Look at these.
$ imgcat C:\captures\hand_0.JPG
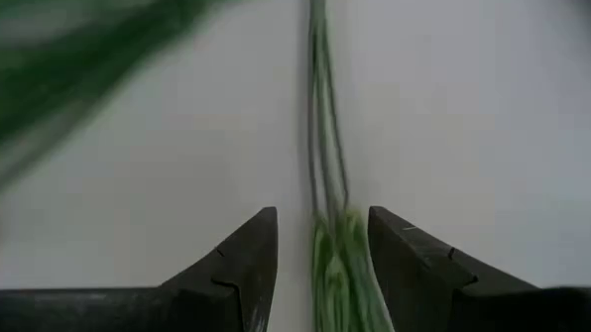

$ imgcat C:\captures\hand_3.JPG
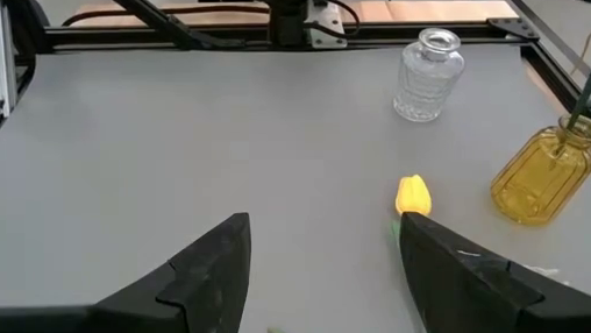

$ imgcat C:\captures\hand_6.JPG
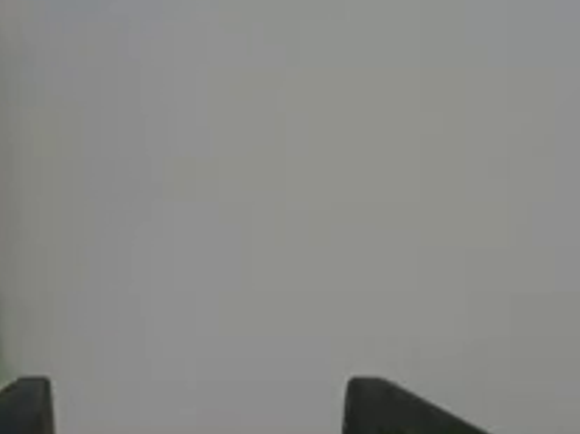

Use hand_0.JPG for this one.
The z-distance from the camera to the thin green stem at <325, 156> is 14.3 centimeters.
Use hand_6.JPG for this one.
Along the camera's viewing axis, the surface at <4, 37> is 22.9 centimeters out.
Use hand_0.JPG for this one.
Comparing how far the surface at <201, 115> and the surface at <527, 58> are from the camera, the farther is the surface at <527, 58>.
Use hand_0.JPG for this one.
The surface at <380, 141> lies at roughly 14.7 centimeters from the camera.
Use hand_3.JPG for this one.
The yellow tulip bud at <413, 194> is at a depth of 36.8 centimeters.
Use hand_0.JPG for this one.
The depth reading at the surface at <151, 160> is 13.0 centimeters.
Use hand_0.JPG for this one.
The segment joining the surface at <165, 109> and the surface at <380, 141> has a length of 9.4 centimeters.
